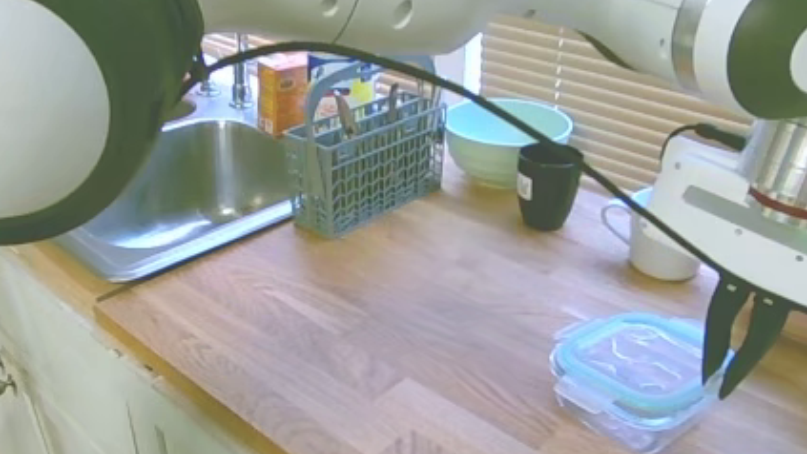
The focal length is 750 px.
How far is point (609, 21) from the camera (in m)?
0.486
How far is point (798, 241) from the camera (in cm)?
50.8
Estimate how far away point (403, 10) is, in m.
0.309
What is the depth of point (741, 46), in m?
0.394
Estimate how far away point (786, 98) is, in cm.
40.4
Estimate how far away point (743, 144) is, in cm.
53.4
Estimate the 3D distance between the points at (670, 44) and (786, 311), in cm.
21.7
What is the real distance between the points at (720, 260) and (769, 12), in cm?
21.5
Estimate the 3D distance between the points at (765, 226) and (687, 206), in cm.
5.8
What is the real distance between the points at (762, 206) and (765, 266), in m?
0.041
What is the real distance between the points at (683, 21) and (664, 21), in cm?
1.7
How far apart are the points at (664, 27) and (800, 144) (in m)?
0.117
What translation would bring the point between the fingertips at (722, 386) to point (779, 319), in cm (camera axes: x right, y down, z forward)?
1.6, -5.7, -5.6
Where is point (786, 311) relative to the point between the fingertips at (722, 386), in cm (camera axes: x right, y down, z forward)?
1.9, -6.3, -6.0
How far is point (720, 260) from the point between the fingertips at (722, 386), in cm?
10.7
